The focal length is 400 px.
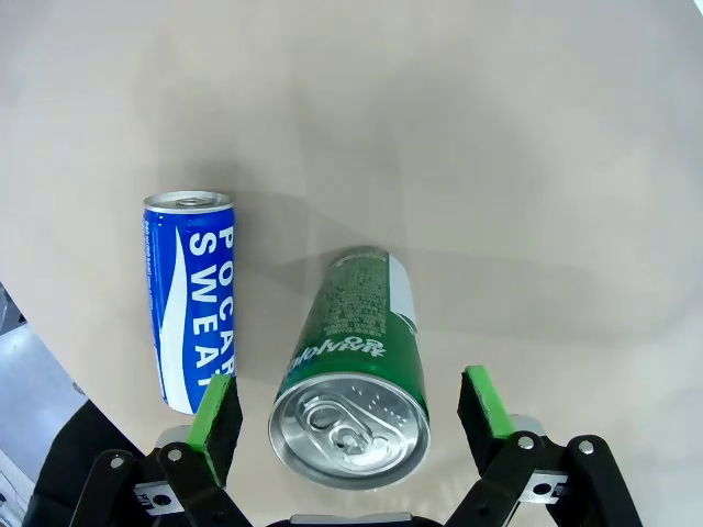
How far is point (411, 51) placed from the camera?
191mm

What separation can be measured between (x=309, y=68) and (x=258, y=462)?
0.964ft

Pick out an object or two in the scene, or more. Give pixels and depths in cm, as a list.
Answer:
- blue can (188, 299): 20.0 cm

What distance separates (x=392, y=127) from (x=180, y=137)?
0.411 ft

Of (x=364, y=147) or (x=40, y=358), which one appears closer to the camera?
(x=364, y=147)

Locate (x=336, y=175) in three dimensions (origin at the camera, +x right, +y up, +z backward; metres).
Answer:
(-0.008, 0.052, -0.217)

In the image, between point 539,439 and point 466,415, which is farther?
point 466,415

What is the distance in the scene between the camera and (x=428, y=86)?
7.71 inches

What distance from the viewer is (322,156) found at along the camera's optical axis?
214 millimetres

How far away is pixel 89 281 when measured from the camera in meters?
0.257

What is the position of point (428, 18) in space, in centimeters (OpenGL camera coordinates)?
(4.2, 13.6, -18.4)

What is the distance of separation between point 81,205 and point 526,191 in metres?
0.293

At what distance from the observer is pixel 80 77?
20.7cm

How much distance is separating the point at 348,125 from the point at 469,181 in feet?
0.240

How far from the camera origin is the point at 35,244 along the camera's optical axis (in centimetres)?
25.1

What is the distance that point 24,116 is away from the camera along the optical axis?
21.8 cm

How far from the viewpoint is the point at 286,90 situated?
20.3cm

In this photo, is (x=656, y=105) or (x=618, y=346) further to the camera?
(x=618, y=346)
